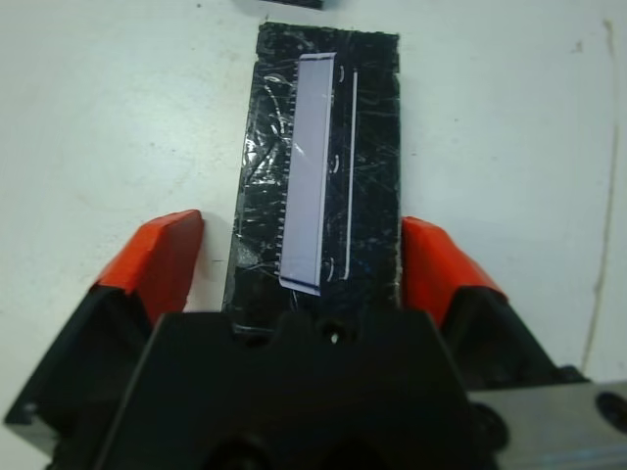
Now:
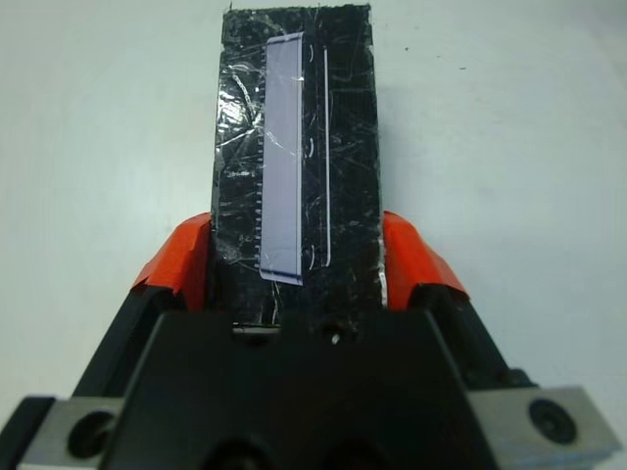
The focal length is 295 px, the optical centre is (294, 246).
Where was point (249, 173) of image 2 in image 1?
moved
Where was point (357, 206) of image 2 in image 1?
moved
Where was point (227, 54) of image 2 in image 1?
moved
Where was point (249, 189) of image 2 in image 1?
moved
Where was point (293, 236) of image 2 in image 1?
moved
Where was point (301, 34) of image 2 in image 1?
moved
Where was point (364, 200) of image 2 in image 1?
moved
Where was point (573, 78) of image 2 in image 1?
out of view
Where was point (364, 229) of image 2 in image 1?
moved
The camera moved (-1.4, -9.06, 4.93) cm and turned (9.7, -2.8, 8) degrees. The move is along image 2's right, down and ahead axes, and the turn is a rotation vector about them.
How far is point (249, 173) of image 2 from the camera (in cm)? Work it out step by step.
In image 1: it moved, so can't triangulate
Depth ~ 10.7 cm
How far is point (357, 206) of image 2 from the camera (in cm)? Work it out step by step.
In image 1: it moved, so can't triangulate
Depth ~ 10.1 cm
